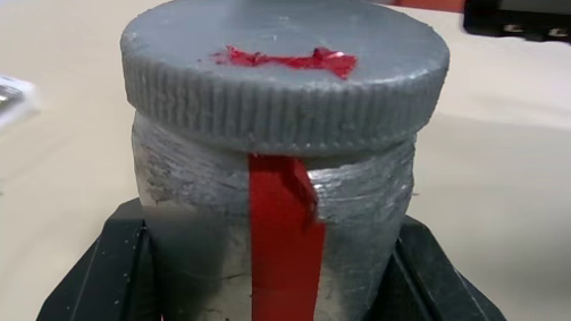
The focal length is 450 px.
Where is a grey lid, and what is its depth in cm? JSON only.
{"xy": [377, 115], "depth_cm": 5.4}
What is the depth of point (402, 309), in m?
0.07
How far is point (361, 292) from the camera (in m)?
0.07
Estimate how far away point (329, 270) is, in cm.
6.2
